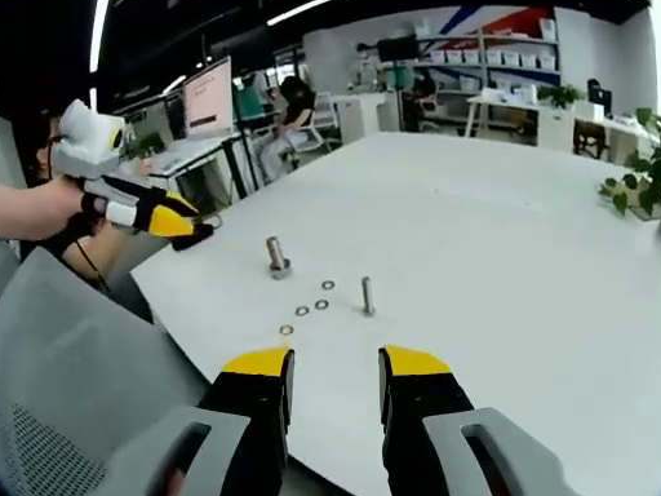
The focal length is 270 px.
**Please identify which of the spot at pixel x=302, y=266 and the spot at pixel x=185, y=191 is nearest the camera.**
spot at pixel x=302, y=266

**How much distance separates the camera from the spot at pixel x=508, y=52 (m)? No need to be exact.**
3.01

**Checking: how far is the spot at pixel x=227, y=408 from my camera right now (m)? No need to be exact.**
0.06

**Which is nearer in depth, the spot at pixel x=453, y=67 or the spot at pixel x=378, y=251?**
spot at pixel x=378, y=251

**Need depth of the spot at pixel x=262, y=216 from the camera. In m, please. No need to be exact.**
0.65

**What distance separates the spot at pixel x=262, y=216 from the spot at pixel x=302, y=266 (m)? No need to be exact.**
0.25

